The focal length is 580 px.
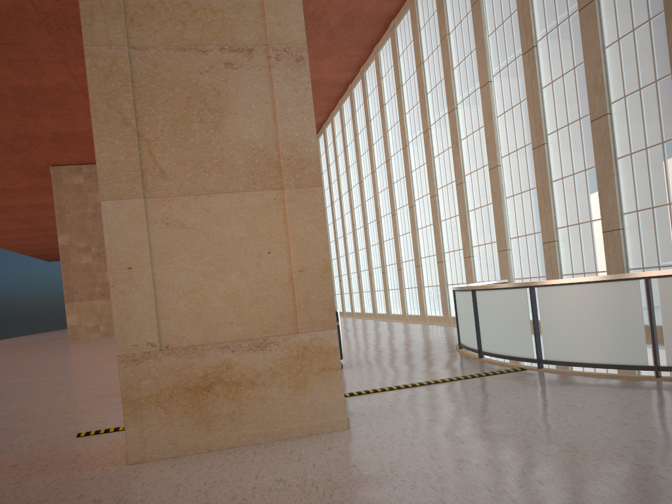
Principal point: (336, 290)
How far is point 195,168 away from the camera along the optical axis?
802 centimetres

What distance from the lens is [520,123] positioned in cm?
2234

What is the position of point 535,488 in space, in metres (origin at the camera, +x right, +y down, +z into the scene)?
(1.83, 1.82, 5.31)

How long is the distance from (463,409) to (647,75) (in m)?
12.6

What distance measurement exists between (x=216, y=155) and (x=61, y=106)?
39915 millimetres

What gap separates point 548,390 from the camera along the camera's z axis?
952 cm

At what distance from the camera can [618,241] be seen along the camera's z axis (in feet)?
57.8

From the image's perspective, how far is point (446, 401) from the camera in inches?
376

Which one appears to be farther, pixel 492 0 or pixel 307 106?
pixel 492 0

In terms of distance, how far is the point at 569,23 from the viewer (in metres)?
18.9

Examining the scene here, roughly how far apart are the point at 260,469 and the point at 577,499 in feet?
11.5

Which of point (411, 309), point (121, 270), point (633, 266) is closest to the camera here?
point (121, 270)

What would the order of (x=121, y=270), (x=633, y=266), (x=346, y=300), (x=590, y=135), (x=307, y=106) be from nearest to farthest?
1. (x=121, y=270)
2. (x=307, y=106)
3. (x=633, y=266)
4. (x=590, y=135)
5. (x=346, y=300)

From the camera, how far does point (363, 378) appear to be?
12.9 m

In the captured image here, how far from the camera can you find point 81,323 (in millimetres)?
57832

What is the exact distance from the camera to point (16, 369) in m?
26.5

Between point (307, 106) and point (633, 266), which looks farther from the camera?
point (633, 266)

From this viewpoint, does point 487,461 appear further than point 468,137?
No

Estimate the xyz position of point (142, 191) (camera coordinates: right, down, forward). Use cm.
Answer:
(-261, -133, 783)

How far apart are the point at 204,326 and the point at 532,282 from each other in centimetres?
670

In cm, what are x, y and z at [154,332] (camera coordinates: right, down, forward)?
(-244, 57, 782)

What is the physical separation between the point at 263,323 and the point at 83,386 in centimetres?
1120

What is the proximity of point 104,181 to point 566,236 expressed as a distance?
16.8 metres
